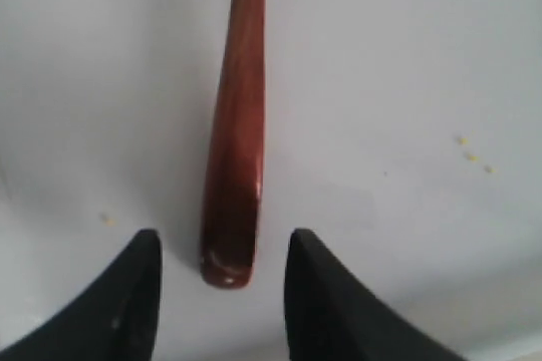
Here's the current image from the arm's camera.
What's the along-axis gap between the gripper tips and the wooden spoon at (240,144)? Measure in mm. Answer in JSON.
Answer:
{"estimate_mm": 11}
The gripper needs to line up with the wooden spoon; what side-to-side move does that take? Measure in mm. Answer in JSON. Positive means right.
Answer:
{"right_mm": 4}
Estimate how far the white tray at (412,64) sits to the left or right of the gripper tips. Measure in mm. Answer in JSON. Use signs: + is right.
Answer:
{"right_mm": 51}
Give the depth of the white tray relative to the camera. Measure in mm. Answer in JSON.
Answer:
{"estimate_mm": 137}
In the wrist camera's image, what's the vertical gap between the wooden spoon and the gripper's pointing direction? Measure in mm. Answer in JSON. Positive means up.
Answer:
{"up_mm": 27}
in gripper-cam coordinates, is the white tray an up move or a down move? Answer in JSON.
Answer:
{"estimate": "up"}
